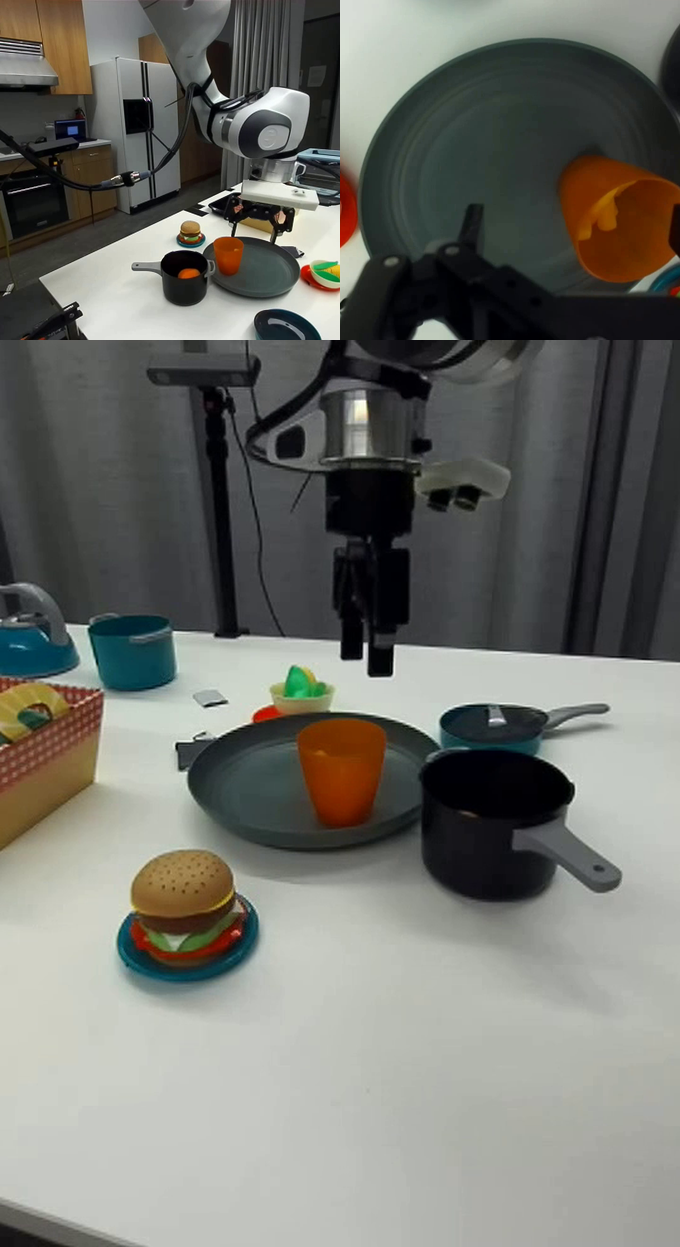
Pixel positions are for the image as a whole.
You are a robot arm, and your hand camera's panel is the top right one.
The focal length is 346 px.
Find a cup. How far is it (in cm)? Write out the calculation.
Location: (590, 189)
Opposite edges: (600, 279), (631, 165)
Span in pixels = sqrt((631 - 600)^2 + (279 - 165)^2) = 118 px
True span ≈ 7.8 cm
Depth = focal length * true span / span in pixels = 346 * 7.8 / 118 = 22.9 cm
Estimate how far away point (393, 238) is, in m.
0.285
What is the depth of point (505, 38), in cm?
24.7
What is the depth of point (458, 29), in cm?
24.0
